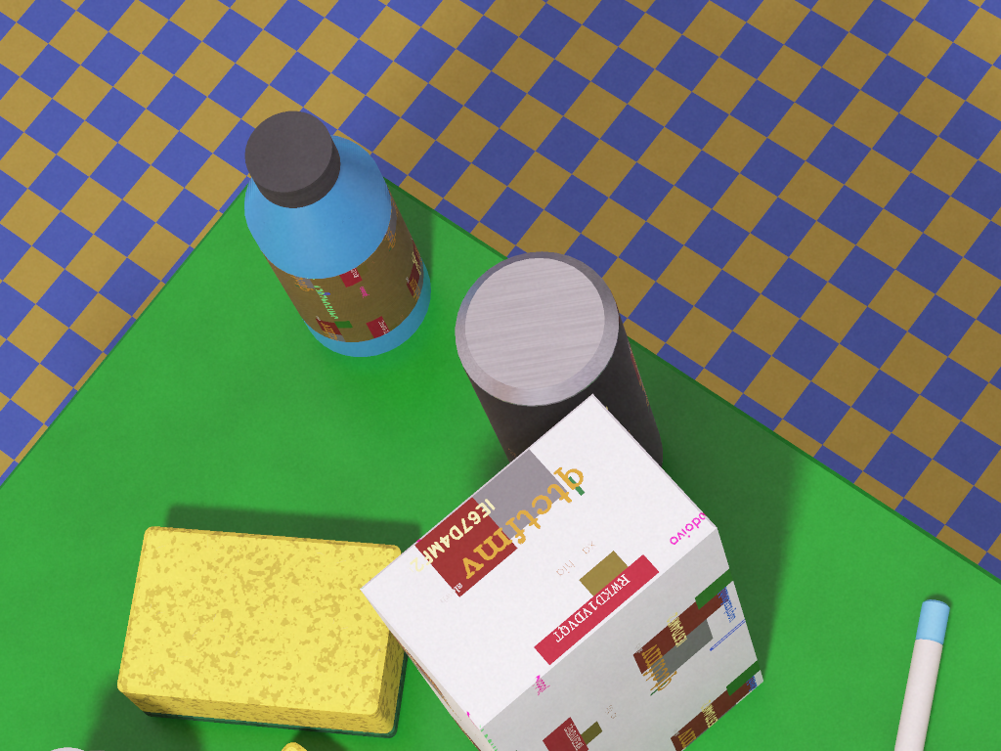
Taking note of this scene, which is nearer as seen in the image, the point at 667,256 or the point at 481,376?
the point at 481,376

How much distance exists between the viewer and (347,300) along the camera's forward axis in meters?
1.013

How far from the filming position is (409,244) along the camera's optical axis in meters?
1.028

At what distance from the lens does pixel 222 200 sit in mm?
2138

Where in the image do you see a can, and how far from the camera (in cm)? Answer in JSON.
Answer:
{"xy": [548, 350], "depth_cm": 90.5}

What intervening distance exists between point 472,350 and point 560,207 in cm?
118.7

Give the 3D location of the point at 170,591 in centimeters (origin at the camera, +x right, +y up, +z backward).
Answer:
(-11.6, -7.6, -100.2)

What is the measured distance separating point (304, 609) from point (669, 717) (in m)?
0.136

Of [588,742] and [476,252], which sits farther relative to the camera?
[476,252]

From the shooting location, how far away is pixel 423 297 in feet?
3.468

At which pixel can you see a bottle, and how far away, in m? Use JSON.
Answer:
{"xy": [333, 236], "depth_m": 0.976}

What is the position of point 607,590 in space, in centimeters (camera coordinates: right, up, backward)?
(3.1, -6.2, -83.2)

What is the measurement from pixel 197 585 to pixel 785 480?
0.693 feet

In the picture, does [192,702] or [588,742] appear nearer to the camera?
[588,742]

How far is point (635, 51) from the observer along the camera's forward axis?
83.69 inches

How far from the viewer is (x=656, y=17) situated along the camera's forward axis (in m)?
2.133

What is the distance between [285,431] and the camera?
3.467 feet

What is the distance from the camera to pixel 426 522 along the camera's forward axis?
1.035 metres

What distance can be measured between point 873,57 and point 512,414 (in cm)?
123.1
